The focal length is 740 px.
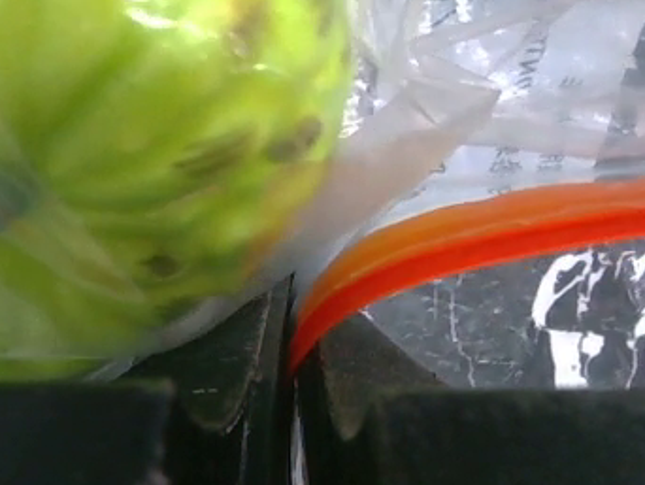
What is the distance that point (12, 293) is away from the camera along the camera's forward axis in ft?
0.370

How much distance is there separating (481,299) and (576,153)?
0.042m

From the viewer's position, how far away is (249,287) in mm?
116

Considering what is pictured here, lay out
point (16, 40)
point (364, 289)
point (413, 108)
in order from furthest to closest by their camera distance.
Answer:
point (413, 108) > point (364, 289) > point (16, 40)

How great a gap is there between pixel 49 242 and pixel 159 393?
0.251 feet

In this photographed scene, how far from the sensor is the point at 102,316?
0.118m

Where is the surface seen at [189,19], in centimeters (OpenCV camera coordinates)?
(-1.8, -3.0, 9.6)

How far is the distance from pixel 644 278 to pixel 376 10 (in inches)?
4.44

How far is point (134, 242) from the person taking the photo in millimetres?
110

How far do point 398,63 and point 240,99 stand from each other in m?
0.051

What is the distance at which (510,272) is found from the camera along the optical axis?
0.184m

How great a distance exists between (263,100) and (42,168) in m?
0.032

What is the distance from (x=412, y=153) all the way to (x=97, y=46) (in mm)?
74

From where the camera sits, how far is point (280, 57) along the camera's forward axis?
106mm

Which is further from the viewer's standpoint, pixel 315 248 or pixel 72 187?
pixel 315 248

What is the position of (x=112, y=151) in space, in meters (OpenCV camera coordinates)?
(-0.029, -0.013, 0.100)

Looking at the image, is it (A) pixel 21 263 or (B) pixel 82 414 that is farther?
(A) pixel 21 263

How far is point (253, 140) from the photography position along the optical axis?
0.108 metres

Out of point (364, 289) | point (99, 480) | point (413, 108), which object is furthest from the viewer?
point (413, 108)

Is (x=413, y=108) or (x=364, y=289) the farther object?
(x=413, y=108)

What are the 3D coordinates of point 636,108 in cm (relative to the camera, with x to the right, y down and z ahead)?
(7.3, -3.1, 17.1)

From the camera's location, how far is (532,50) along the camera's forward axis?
0.516 ft

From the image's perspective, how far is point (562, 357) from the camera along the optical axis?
201 mm
